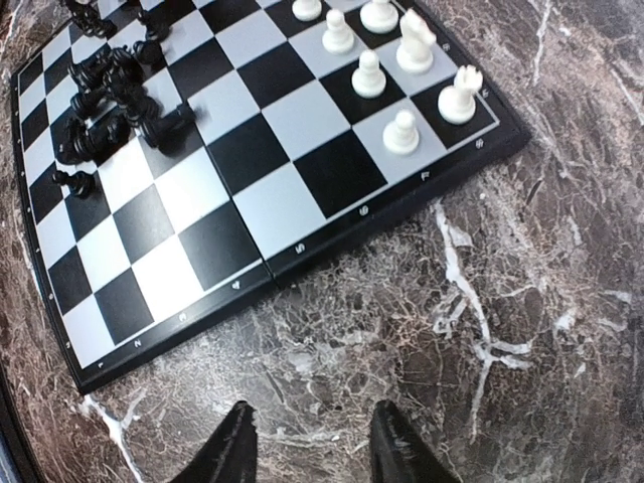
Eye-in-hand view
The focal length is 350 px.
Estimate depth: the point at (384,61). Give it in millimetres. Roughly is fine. 157
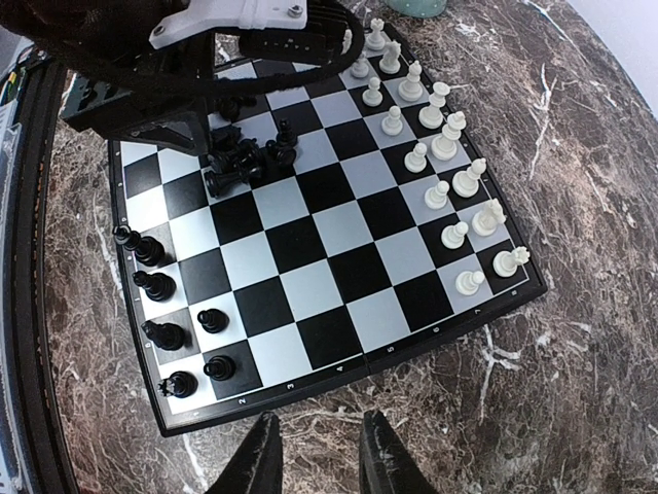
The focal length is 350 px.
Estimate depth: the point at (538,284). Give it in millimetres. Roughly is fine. 217
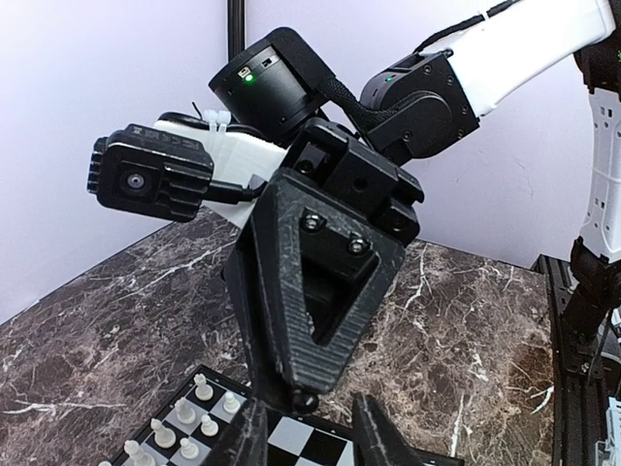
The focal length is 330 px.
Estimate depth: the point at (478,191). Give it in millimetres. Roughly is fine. 574
